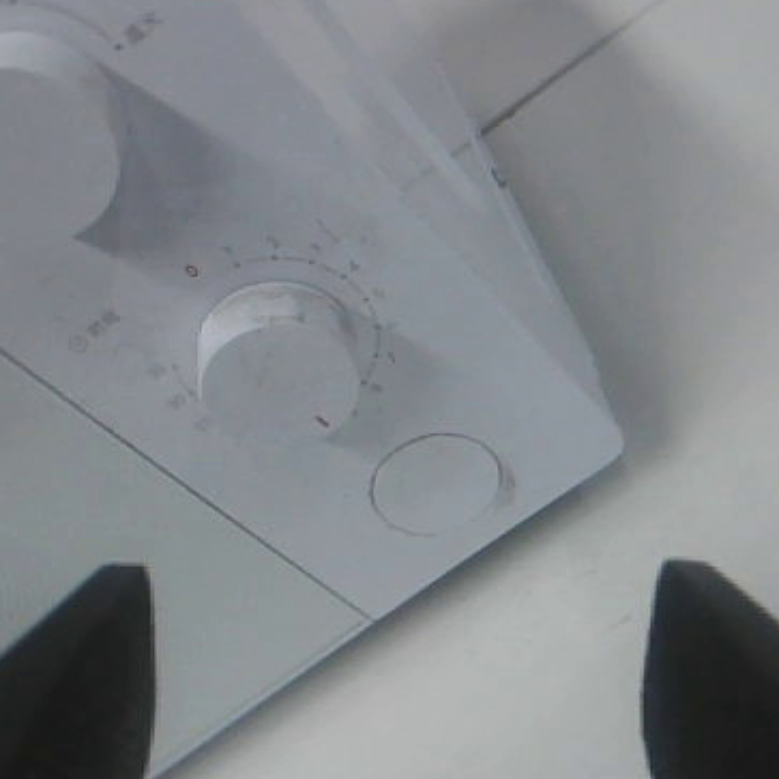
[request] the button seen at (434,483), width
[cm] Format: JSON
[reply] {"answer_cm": 3.6}
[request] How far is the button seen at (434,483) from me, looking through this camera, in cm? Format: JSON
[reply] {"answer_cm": 28.5}
